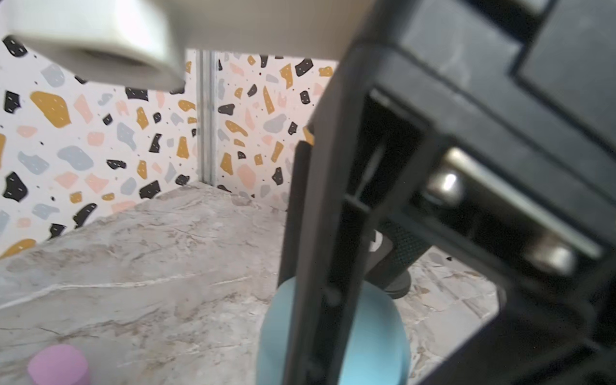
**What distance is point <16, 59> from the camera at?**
Approximately 474 millimeters

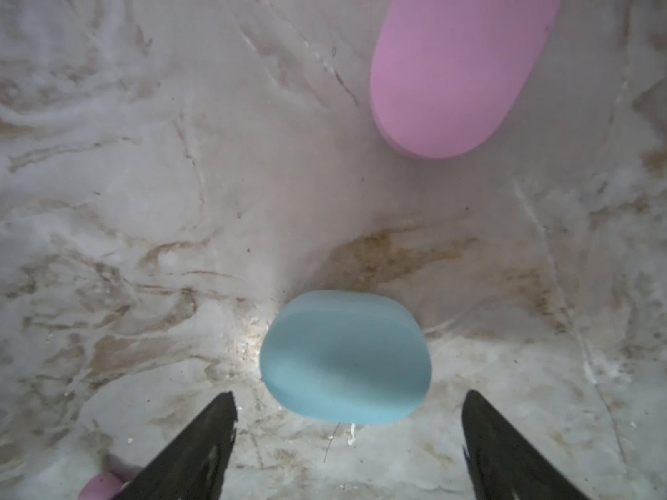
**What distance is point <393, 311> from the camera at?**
Approximately 96 millimeters

